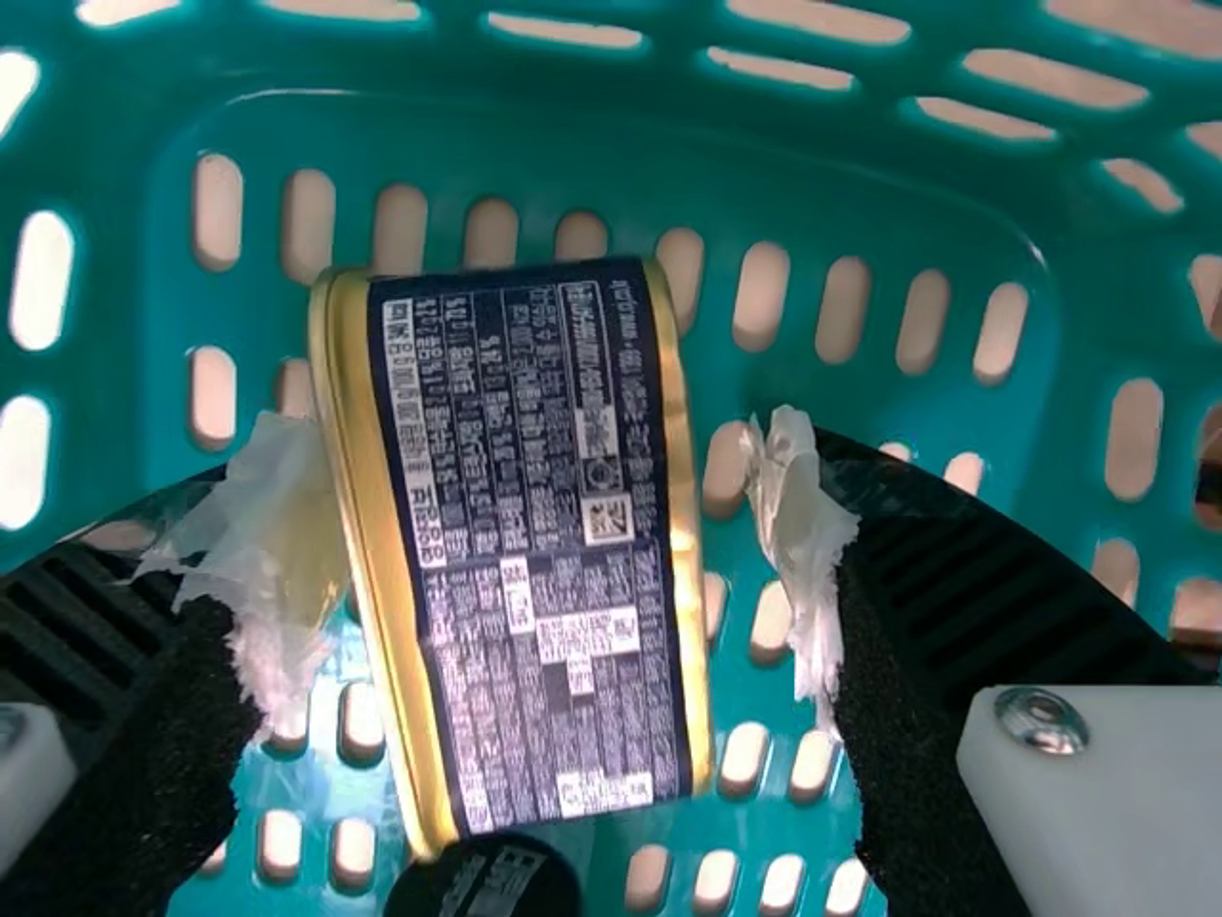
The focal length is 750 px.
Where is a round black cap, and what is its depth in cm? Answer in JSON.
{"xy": [487, 879], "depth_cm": 14.9}
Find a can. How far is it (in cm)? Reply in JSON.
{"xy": [543, 614], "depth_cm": 10.7}
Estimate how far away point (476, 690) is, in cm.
10.9
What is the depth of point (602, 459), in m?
0.103
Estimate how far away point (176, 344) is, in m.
0.144
